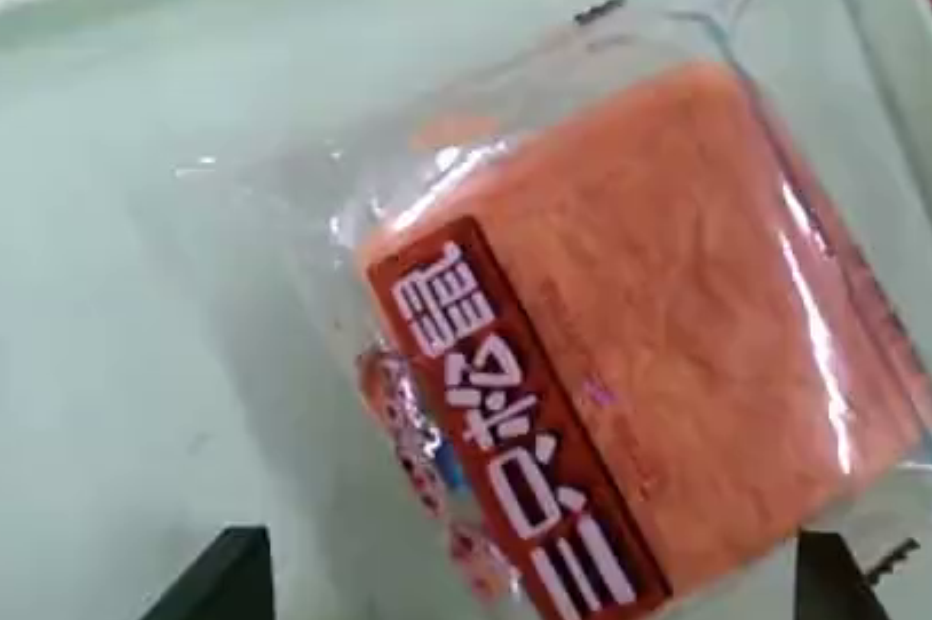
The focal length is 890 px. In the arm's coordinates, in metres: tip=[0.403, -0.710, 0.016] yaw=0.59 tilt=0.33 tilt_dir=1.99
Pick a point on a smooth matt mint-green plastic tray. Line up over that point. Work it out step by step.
Smooth matt mint-green plastic tray: pixel (120, 387)
Where the gripper would land: (538, 545)
Offset right in the picture: about -0.083 m
Offset up in the picture: about 0.028 m
Picture right, in the arm's axes = (cos(yaw), sin(yaw)) = (cos(0.59), sin(0.59)) = (0.831, 0.556)
Picture up, in the arm's axes = (-sin(yaw), cos(yaw)) = (-0.556, 0.831)
Move = offset right * picture right + offset up * picture up = -0.083 * (0.831, 0.556) + 0.028 * (-0.556, 0.831) = (-0.085, -0.023) m
New position = tip + move = (0.403, -0.710) + (-0.085, -0.023) = (0.318, -0.733) m
Distance to move = sqrt((-0.085)^2 + (-0.023)^2) = 0.088 m
Lined up before moving (within 0.02 m)? 0.088 >= 0.02, so no
